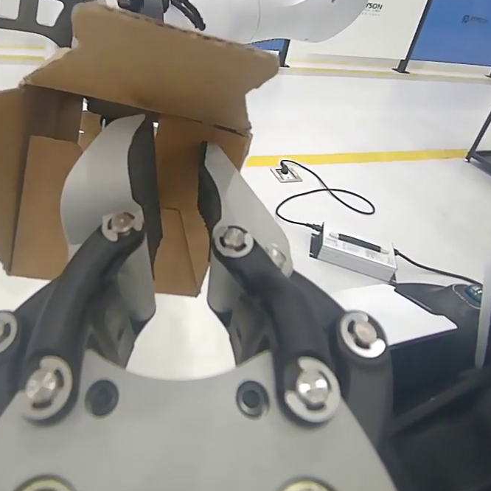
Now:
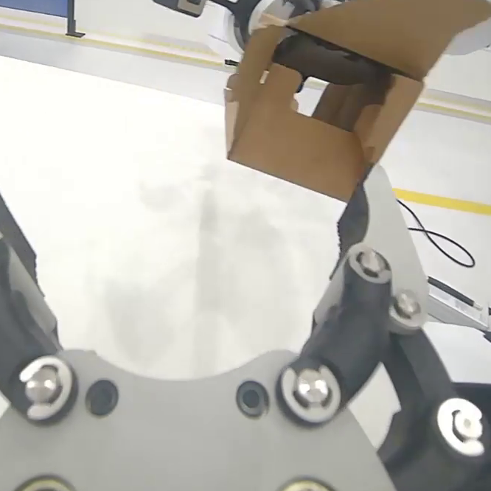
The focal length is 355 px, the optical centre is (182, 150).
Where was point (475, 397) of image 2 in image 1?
[398, 355]
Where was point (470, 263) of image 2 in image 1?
[371, 210]
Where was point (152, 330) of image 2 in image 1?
hidden
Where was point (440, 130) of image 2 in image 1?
[327, 91]
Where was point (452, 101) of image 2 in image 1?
[333, 62]
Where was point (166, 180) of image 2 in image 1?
hidden
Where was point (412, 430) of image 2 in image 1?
on the gripper
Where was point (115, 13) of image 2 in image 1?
out of view
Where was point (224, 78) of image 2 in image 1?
hidden
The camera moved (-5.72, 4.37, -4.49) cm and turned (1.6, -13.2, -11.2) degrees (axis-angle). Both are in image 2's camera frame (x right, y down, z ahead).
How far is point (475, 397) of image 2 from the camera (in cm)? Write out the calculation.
Match in image 1: (398, 355)
Lens distortion: too large to triangulate
Depth by eye: about 51.6 cm
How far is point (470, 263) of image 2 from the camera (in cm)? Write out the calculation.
Match in image 1: (371, 210)
Lens distortion: too large to triangulate
Depth by eye: about 133.5 cm
